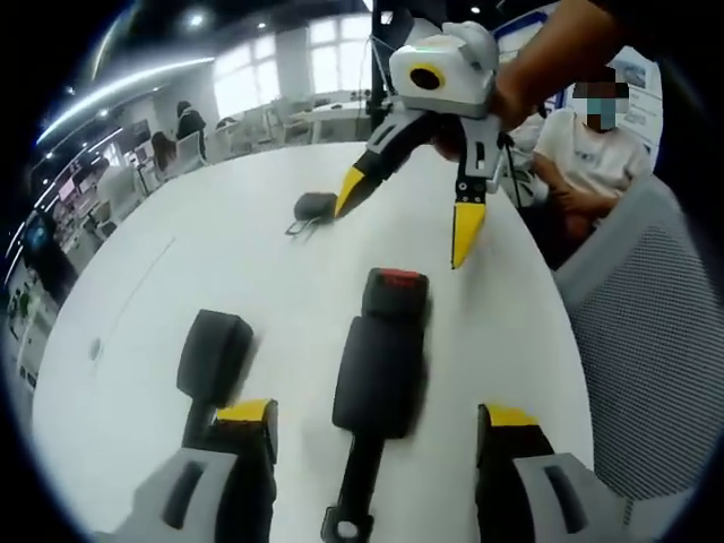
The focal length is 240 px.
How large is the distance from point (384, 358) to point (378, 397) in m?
0.026

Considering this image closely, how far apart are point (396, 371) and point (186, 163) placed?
320.4 centimetres

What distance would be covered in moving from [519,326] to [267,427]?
205 mm

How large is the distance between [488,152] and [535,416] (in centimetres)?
20.4

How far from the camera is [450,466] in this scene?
119 mm

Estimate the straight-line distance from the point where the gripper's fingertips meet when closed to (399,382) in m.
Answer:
0.026

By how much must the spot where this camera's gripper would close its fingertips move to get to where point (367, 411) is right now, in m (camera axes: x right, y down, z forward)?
(-0.006, 0.009, 0.011)

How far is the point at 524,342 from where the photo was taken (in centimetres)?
17.3

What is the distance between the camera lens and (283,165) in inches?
19.55

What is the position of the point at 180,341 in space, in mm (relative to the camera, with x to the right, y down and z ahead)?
(-197, 48, 186)

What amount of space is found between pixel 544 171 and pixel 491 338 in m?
0.884

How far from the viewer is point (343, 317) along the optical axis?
201 millimetres

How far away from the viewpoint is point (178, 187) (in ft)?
1.923

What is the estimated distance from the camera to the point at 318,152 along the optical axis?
549 mm

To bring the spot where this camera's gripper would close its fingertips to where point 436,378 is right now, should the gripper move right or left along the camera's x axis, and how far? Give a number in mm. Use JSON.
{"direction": "right", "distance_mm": 43}

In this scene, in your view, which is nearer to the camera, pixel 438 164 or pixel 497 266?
pixel 497 266

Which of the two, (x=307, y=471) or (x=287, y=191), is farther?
(x=287, y=191)

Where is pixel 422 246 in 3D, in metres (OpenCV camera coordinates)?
(0.056, -0.053, 0.259)

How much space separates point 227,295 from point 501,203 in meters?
0.409

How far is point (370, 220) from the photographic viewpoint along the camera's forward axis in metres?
0.297

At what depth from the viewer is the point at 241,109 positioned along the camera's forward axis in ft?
8.899

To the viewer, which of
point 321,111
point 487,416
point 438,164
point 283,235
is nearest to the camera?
point 487,416

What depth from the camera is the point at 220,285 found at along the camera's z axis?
235 mm

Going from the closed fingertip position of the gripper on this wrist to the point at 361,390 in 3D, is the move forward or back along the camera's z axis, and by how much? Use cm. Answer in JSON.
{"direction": "forward", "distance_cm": 1.9}

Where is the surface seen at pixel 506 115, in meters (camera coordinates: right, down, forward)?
(0.121, -0.160, 0.146)

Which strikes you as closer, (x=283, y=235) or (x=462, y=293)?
(x=462, y=293)

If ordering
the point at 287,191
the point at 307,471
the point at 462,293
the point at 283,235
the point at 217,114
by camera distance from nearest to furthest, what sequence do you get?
the point at 307,471, the point at 462,293, the point at 283,235, the point at 287,191, the point at 217,114
